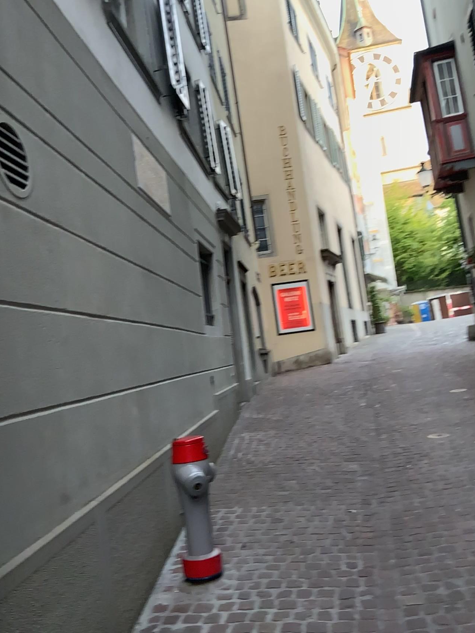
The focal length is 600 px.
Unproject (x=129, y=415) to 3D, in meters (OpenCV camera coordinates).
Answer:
(-0.63, 0.57, 3.47)

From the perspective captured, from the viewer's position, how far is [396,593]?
2920 millimetres

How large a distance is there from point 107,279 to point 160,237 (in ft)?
5.12

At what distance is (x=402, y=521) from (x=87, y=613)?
2.18m

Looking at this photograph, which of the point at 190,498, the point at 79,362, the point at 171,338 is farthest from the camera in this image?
the point at 171,338

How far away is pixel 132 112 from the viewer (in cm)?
461

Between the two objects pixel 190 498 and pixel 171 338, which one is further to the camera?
pixel 171 338

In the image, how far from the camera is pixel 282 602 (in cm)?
297

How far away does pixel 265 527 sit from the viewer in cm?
401

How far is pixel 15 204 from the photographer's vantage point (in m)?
2.40

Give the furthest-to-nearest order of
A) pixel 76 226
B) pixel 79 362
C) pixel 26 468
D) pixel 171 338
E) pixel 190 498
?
pixel 171 338
pixel 190 498
pixel 76 226
pixel 79 362
pixel 26 468

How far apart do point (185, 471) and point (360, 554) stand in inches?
43.6

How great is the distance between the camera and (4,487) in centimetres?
198

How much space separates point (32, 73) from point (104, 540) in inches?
85.9

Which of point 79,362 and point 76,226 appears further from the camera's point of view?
point 76,226

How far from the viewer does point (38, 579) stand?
2043 mm

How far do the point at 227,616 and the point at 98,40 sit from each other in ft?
12.0

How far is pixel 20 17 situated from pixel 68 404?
179 cm

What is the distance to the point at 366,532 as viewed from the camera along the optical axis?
3.73 m

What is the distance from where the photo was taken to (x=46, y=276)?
258cm

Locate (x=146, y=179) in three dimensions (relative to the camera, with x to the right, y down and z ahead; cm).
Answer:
(-73, -110, 475)

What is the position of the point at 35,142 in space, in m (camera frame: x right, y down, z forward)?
(-0.92, -0.79, 2.68)
